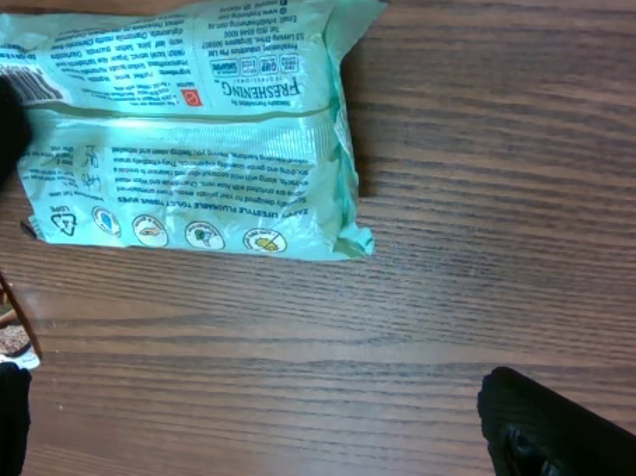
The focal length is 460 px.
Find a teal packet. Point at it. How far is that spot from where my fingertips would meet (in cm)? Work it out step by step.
Where the fingertips would meet: pixel (264, 389), depth ≈ 9.5 cm
Teal packet: pixel (189, 156), depth ≈ 12.7 cm
Ahead = object depth - fingertip depth = 12.7 - 9.5 = 3.2 cm
Right of the fingertips ≈ -2.1 cm
Down from the fingertips ≈ -5.3 cm
Total distance = sqrt(ahead^2 + right^2 + down^2) = sqrt(3.2^2 + (-2.1)^2 + (-5.3)^2) = 6.5 cm
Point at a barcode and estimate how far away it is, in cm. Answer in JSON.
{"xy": [37, 90], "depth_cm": 13.4}
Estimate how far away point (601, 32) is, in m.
0.114
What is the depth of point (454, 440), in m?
0.194
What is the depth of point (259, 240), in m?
0.131
